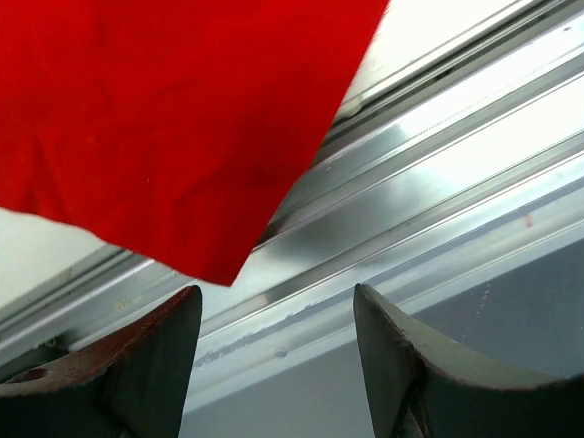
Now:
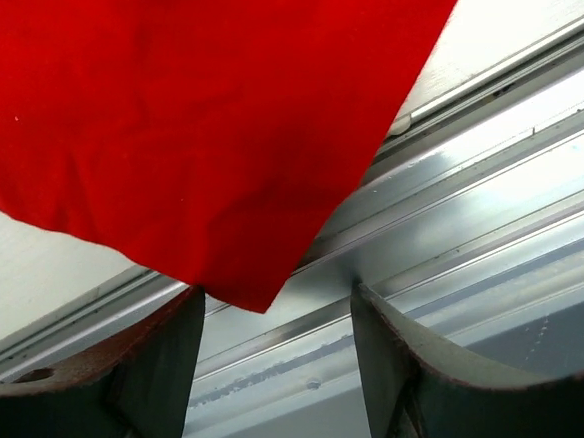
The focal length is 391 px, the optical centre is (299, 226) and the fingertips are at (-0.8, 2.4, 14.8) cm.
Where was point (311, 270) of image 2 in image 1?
[273, 245]
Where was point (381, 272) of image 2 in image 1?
[340, 244]
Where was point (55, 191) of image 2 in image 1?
[23, 173]
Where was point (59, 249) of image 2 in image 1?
[30, 231]
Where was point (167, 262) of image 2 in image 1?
[136, 241]
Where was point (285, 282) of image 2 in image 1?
[248, 257]
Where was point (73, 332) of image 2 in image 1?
[46, 313]
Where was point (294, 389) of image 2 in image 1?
[263, 358]
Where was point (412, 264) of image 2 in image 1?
[369, 236]
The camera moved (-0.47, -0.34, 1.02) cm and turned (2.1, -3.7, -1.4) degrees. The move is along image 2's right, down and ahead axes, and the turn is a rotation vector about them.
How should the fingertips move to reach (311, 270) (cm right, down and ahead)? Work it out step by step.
In image 1: (273, 245)
Lens distortion: small
Without the rotation = (273, 245) rotated by (-2.1, 3.7, 1.4) degrees = (298, 259)
Disparity in x = 298 − 311 = -13 px
Pixels from centre = 298 − 299 = -1 px
Depth = (focal length × move right − pixels from centre × move ahead) ÷ disparity = (391 × (-0.47) − (-1) × 1.02) ÷ (-13) = (-183.77 − (-1.02)) ÷ (-13) = -182.75 ÷ (-13) = 14.1 cm
Right of the camera = (x − centre x) × depth ÷ focal length = (311 − 299) × 14.1 ÷ 391 = 0.4 cm
Down from the camera = (y − centre y) × depth ÷ focal length = (270 − 226) × 14.1 ÷ 391 = 1.6 cm
Offset = (right, down, depth) − fingertips = (0.4, 1.6, 14.1) − (-0.8, 2.4, 14.8) = (1.2, -0.8, -0.7) cm
Between the fingers? maybe
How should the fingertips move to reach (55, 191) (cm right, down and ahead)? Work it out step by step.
In image 1: (23, 173)
Lens distortion: small
Without the rotation = (23, 173) rotated by (-2.1, 3.7, 1.4) degrees = (61, 183)
Disparity in y = 183 − 191 = -8 px, too small to triangulate
Depth by eye ≈ 12.9 cm
Right of the camera ≈ -8.2 cm
Down from the camera ≈ -1.2 cm
Offset = (right, down, depth) − fingertips = (-8.2, -1.2, 12.9) − (-0.8, 2.4, 14.8) = (-7.4, -3.6, -1.9) cm
Between the fingers? no
